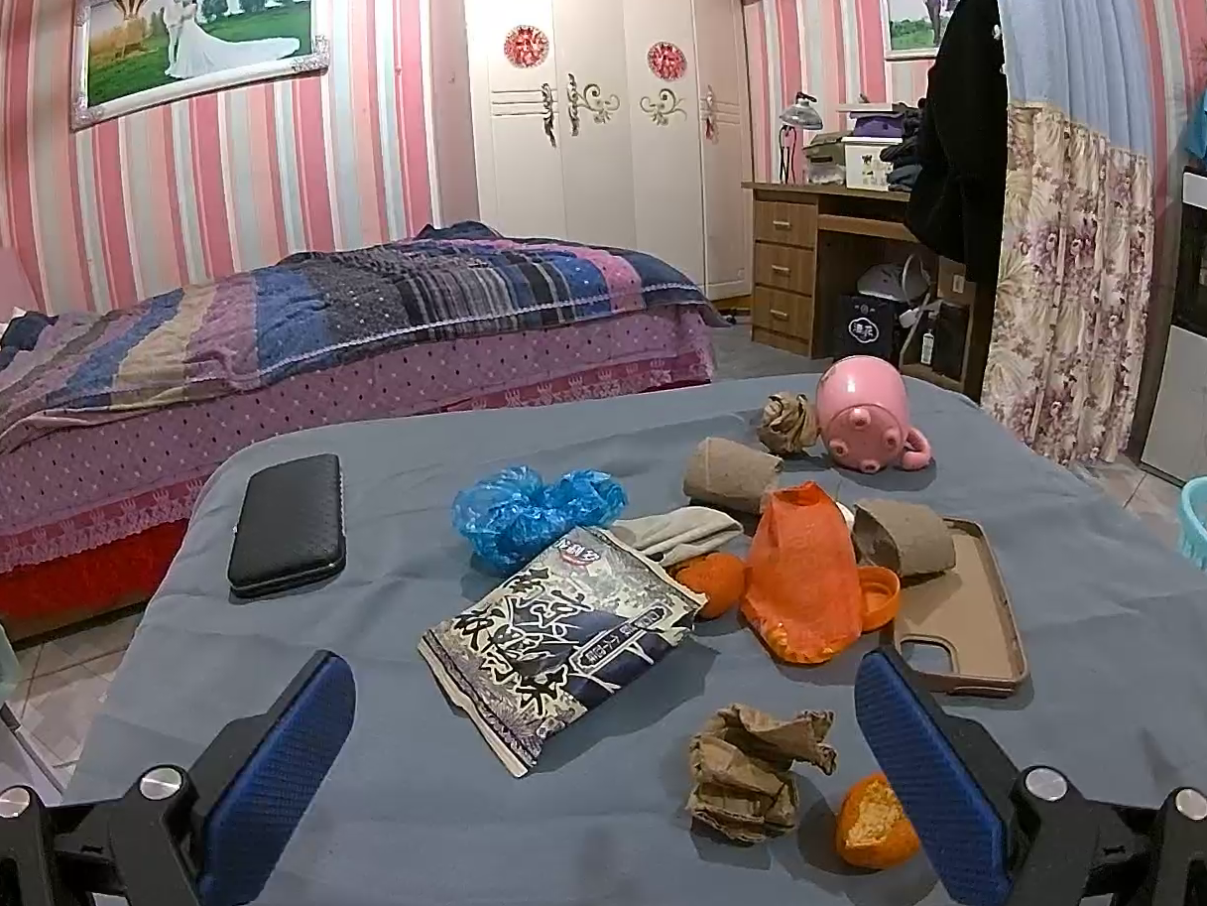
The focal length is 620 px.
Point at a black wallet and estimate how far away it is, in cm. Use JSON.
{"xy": [290, 540], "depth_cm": 36.1}
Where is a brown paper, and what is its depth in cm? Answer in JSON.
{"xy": [741, 755], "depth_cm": 20.3}
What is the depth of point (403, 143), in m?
2.629
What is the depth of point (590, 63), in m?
2.348
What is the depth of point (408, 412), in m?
1.180
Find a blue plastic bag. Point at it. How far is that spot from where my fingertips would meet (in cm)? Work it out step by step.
Where the fingertips would meet: pixel (599, 644), depth ≈ 13.1 cm
Blue plastic bag: pixel (510, 513), depth ≈ 33.8 cm
Forward = object depth - fingertip depth = 33.8 - 13.1 = 20.7 cm
Right of the fingertips ≈ -5.0 cm
Down from the fingertips ≈ -1.9 cm
Total distance = √(forward² + right² + down²) = √(20.7² + (-5.0)² + (-1.9)²) = 21.4 cm
